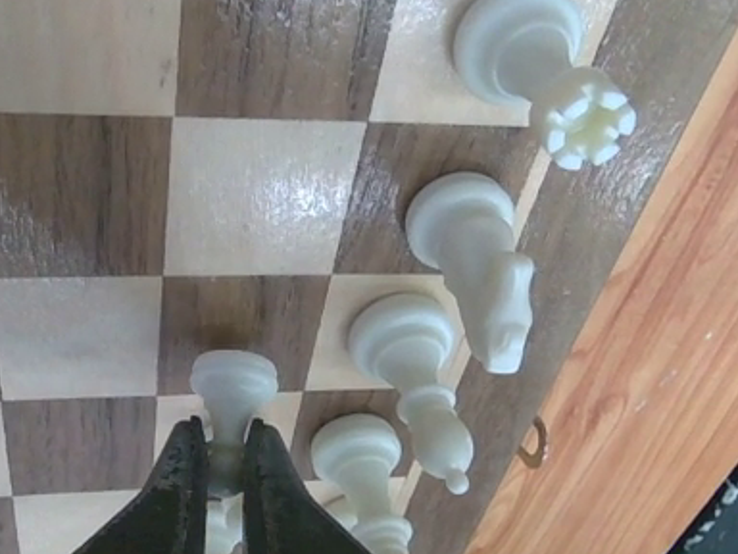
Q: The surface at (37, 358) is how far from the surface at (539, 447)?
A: 15.0 cm
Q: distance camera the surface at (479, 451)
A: 19.6 cm
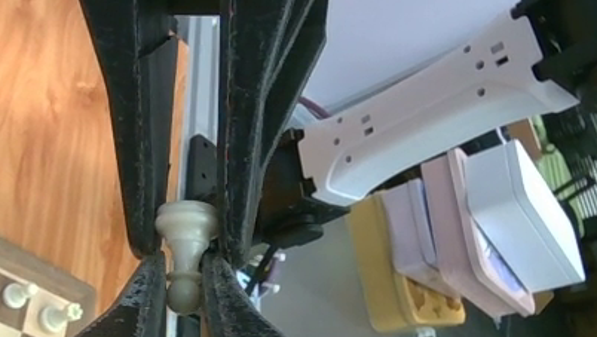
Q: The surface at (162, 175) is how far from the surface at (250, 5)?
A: 4.6 cm
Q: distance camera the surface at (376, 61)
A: 91.8 cm
